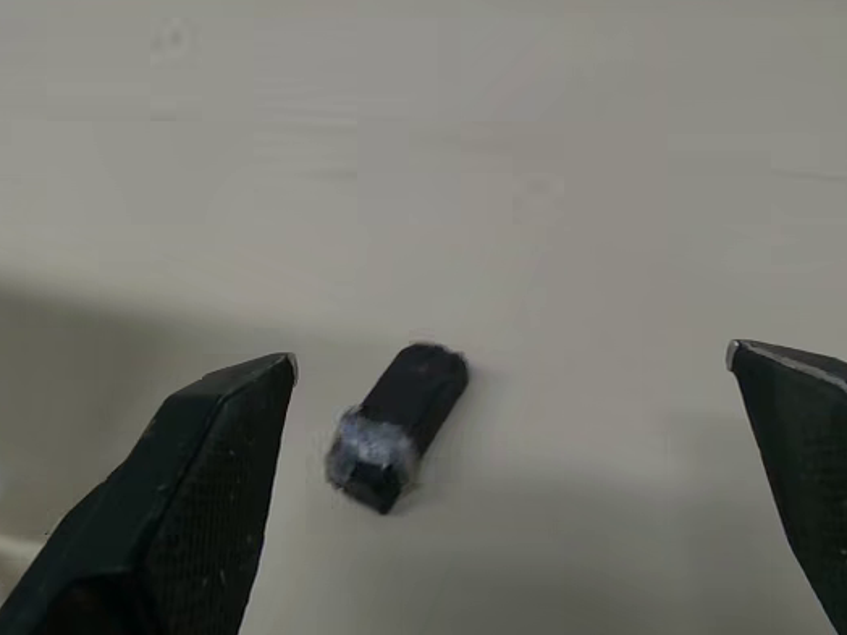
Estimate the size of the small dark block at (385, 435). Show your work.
Actual size ≈ 4.2 cm
Opposite edges: (351, 498), (436, 344)
Size in the image = √((436 − 351)² + (498 − 344)²) = 176 px
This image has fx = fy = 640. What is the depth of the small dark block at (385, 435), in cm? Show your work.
Distance = focal length × actual size ÷ size in the image = 640 × 4.2 ÷ 176 = 15.3 cm
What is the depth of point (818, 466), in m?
0.078
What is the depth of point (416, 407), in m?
0.148
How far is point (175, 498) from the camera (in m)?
0.062
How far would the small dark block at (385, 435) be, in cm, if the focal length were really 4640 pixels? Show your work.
Distance = focal length × actual size ÷ size in the image = 4640 × 4.2 ÷ 176 = 110.7 cm
